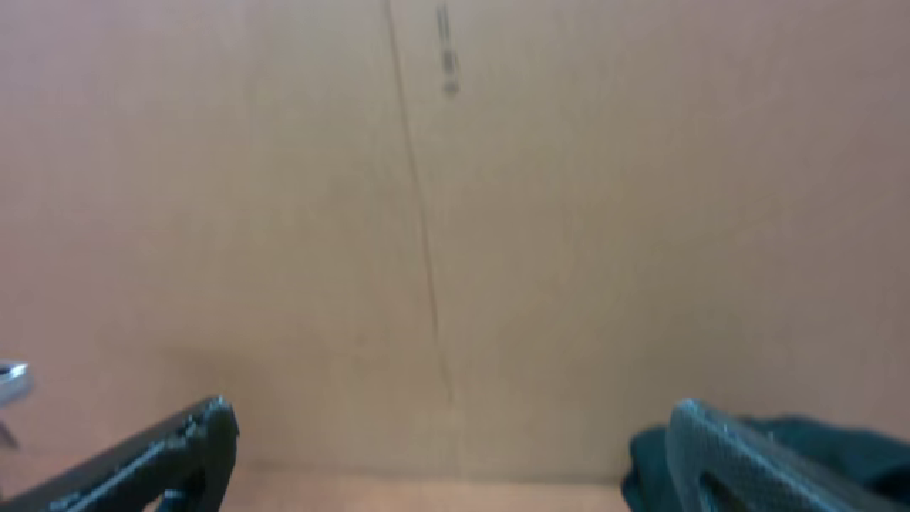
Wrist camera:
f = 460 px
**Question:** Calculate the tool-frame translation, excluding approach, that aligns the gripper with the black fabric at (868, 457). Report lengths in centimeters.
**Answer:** 28.5 centimeters to the right, 18.6 centimeters down

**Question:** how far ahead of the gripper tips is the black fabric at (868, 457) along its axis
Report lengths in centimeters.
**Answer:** About 15.9 centimeters

